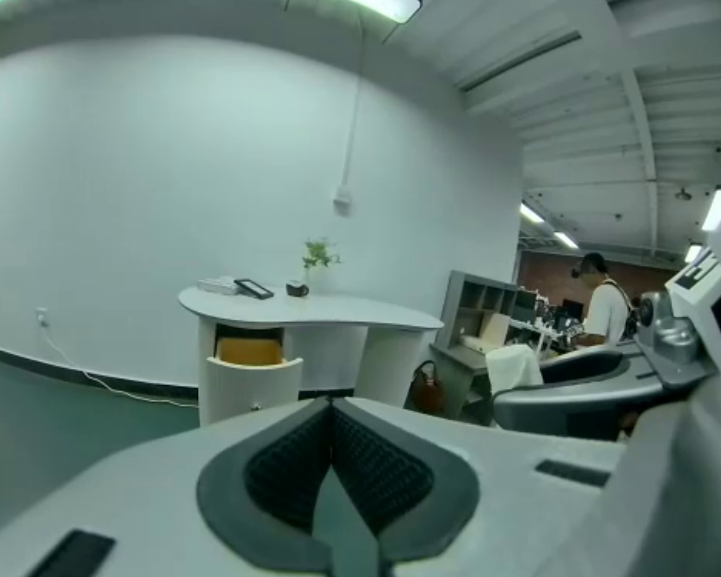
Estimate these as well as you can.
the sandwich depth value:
not visible
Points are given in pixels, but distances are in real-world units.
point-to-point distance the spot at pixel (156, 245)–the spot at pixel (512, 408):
1.396m
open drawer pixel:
(248, 351)
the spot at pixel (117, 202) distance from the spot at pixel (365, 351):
1.530m
